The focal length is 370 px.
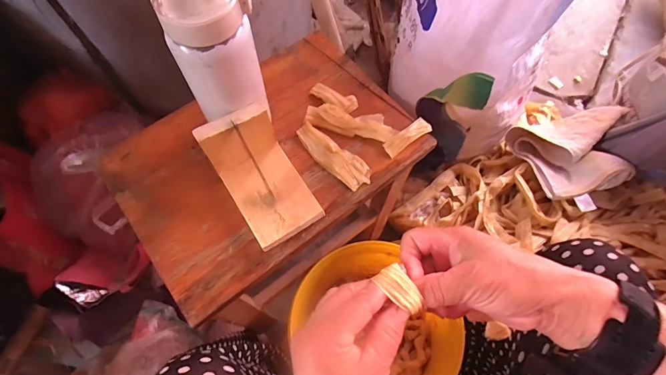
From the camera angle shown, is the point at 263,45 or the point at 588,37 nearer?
the point at 263,45

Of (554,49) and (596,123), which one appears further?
(554,49)

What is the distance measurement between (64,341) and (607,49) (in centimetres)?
149.6

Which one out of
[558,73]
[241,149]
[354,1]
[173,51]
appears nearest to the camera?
[173,51]

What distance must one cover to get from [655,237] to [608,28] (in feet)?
2.345

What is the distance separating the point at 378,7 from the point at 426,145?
19.62 inches

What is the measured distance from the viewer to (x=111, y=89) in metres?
0.685

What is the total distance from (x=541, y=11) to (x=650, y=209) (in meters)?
0.525

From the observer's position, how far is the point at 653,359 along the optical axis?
0.788 ft

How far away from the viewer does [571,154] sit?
70.3 centimetres

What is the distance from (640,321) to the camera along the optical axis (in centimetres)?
24.1

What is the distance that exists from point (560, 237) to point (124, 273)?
77.2 cm

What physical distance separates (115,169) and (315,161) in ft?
0.764

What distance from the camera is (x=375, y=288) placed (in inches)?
10.38

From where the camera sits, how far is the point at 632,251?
0.621 metres

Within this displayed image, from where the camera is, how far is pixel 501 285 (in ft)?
0.847

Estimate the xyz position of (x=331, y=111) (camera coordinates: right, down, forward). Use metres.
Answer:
(-0.002, -0.092, 0.449)

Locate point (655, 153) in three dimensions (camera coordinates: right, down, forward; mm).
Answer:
(585, -61, 675)

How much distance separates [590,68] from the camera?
1022mm

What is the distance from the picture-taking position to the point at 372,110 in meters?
0.471

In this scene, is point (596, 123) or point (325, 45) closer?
point (325, 45)

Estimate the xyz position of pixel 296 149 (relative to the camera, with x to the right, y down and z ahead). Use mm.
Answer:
(-44, -45, 449)

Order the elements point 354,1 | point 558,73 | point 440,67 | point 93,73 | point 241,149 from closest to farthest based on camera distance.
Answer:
1. point 241,149
2. point 440,67
3. point 93,73
4. point 558,73
5. point 354,1
